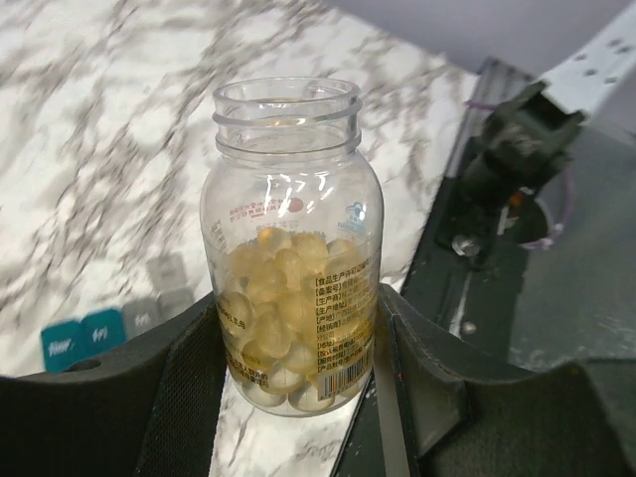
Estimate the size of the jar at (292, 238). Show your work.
Actual size: about 9.8 cm
Endpoints: (292, 78), (292, 415)
Size in pixels = 415 - 78 = 337 px
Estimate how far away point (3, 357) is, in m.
0.302
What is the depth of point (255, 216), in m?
0.094
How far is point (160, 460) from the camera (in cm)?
7.5
